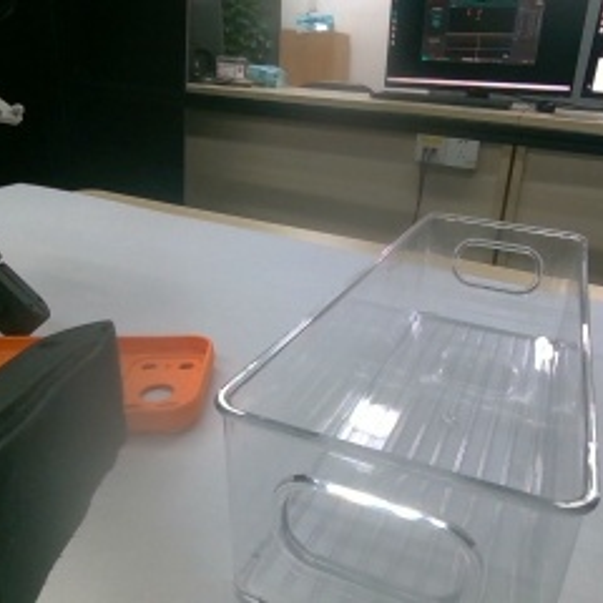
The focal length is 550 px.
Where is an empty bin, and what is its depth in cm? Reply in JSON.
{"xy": [413, 365], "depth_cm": 32.0}
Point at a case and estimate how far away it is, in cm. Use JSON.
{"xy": [167, 378], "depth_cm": 29.1}
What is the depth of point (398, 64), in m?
1.843
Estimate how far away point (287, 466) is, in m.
0.145
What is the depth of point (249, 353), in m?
0.326
